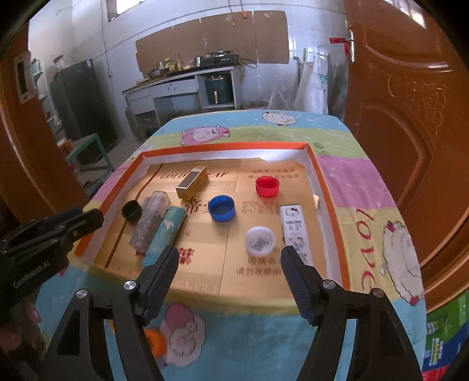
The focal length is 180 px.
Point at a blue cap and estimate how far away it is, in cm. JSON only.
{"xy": [222, 207], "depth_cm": 21.0}
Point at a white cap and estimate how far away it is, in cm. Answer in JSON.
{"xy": [259, 239], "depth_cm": 17.6}
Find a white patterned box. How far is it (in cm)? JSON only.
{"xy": [294, 227], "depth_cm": 17.5}
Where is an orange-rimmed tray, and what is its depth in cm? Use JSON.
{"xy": [310, 155], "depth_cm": 24.4}
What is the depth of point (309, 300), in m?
0.067
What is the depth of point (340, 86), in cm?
105.0
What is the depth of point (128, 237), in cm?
20.7
